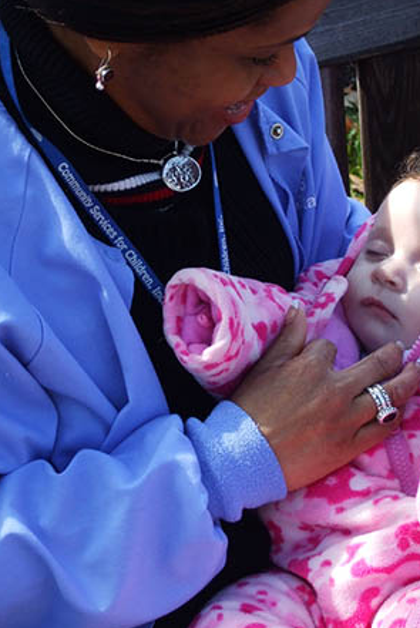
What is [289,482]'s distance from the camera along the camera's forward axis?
2091 mm

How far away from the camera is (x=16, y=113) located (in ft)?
6.82

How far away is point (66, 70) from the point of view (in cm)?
208

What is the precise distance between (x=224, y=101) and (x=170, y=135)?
14 cm

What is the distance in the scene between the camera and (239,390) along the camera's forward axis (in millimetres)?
2171

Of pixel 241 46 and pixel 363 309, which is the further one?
pixel 363 309

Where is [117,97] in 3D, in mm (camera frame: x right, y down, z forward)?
(-149, -347, 2114)

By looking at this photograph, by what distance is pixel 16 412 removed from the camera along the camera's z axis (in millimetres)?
1998

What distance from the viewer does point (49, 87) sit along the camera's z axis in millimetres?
2083

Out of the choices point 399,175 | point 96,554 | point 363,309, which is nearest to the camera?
point 96,554

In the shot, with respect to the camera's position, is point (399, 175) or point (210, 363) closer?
point (210, 363)

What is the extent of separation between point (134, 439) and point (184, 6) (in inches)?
25.9

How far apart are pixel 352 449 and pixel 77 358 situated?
18.8 inches

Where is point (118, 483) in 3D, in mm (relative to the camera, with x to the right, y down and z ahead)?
(-133, 248, 1953)

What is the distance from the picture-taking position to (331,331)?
8.06 ft

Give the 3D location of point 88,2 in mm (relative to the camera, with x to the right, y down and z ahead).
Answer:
(-174, -447, 1882)

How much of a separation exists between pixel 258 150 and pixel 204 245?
26 centimetres

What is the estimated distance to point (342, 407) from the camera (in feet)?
7.10

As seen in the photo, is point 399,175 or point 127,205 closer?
point 127,205

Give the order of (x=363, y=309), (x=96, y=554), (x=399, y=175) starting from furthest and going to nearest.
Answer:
(x=399, y=175) → (x=363, y=309) → (x=96, y=554)

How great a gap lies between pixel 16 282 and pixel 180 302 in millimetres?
280

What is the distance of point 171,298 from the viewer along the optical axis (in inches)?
83.7

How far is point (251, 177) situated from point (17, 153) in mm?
571
